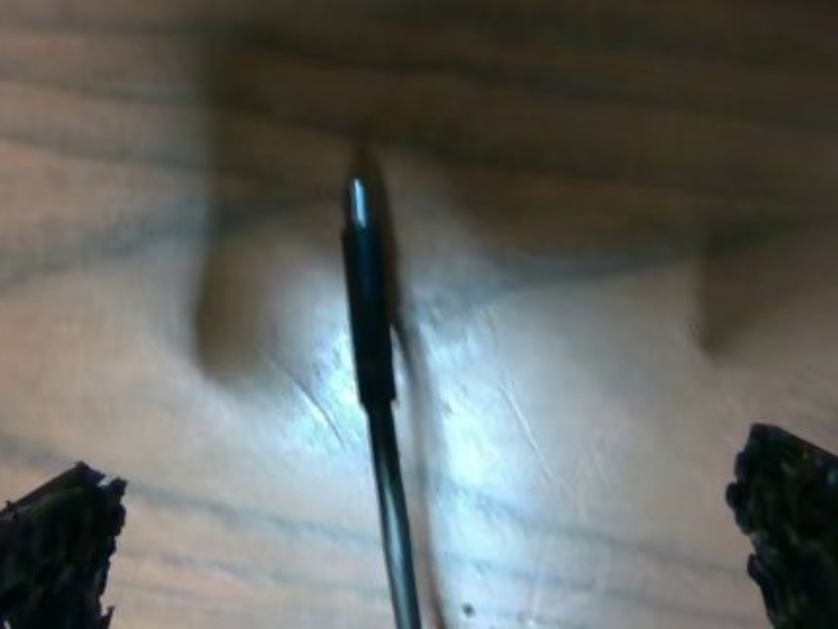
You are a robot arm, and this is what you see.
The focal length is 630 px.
Input: the move, not forward, that aims the claw at the thin black charger @ (373, 358) in inches?
Output: Adjust 0.2 inches left and 0.4 inches up.
Input: How far must you still advance to be level with the thin black charger @ (373, 358) in inches?
Output: 1.0 inches from the fingertips.
